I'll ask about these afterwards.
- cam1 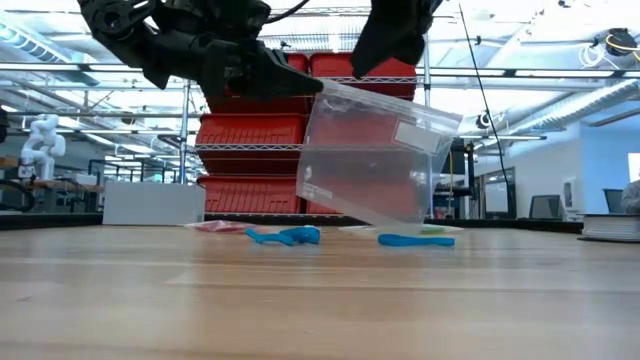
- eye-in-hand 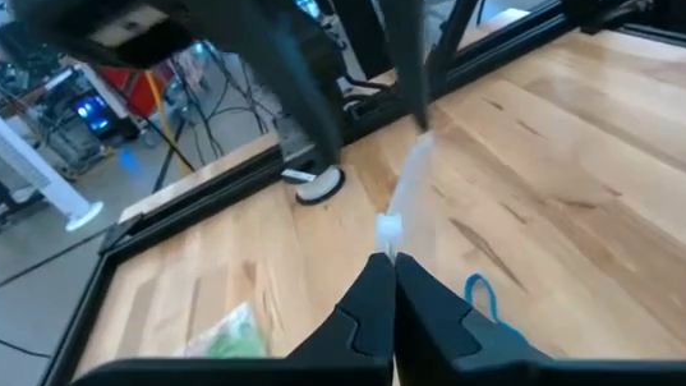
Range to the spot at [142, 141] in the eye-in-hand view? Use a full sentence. Seen from the camera, the spot at [142, 141] in the eye-in-hand view lies at a depth of 383.5 centimeters.
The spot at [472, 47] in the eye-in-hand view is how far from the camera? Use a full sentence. The estimated depth of the spot at [472, 47] in the eye-in-hand view from the camera is 59.0 centimeters.
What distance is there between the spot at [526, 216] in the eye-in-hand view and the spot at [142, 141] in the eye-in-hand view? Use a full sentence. The straight-line distance between the spot at [526, 216] in the eye-in-hand view and the spot at [142, 141] in the eye-in-hand view is 404.9 centimeters.
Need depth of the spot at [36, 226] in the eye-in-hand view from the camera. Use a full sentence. The camera depth at the spot at [36, 226] in the eye-in-hand view is 341.6 centimeters.
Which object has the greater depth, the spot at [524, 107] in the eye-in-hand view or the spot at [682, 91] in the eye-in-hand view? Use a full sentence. As for the spot at [524, 107] in the eye-in-hand view and the spot at [682, 91] in the eye-in-hand view, the farther away is the spot at [524, 107] in the eye-in-hand view.
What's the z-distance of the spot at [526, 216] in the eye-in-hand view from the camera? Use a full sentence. Relative to the camera, the spot at [526, 216] in the eye-in-hand view sits at a depth of 33.4 centimeters.
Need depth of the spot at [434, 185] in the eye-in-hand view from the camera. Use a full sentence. The distance from the camera to the spot at [434, 185] in the eye-in-hand view comes out to 42.0 centimeters.
